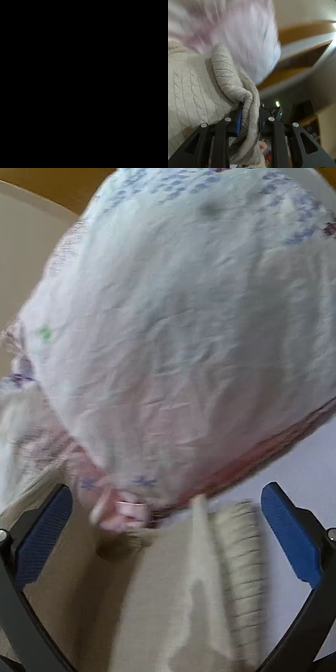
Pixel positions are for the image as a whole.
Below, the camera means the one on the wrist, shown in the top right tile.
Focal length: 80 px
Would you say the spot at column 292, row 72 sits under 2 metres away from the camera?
yes

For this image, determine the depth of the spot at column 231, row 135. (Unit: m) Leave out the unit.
0.064

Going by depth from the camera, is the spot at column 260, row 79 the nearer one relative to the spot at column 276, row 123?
no

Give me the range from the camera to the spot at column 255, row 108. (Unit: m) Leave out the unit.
0.091

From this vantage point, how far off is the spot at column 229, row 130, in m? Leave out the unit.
0.065

